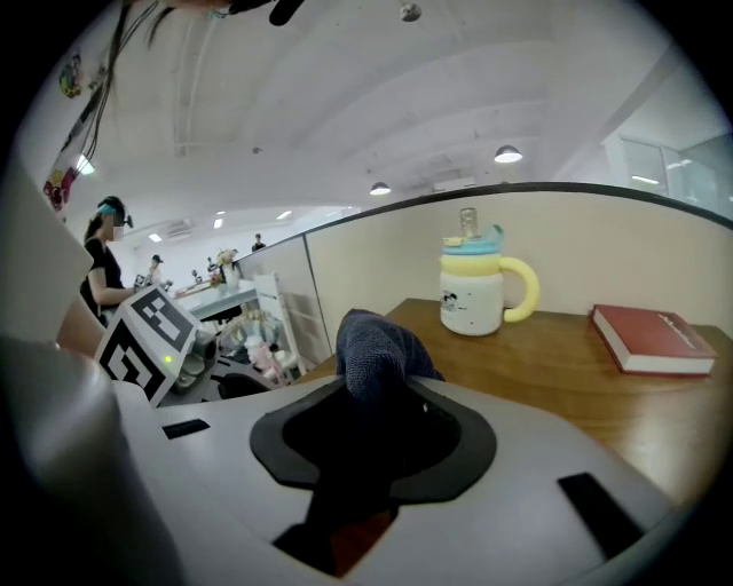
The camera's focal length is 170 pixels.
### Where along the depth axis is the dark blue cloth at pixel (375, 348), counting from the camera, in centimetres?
9

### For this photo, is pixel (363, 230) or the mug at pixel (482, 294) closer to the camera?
mug at pixel (482, 294)

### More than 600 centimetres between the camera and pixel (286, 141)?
no

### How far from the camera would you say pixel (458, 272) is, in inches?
10

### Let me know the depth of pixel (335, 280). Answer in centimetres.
70

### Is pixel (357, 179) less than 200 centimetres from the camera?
no

